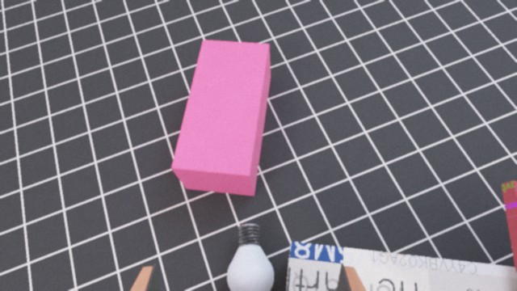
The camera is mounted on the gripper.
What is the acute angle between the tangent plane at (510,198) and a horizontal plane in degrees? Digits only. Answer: 69
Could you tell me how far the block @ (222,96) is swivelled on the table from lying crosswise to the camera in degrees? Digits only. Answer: 83
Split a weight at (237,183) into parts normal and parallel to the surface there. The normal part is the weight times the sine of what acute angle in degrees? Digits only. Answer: 0
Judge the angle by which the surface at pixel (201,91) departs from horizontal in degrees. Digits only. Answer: 0
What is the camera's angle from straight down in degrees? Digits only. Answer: 26
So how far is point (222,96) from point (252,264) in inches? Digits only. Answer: 4
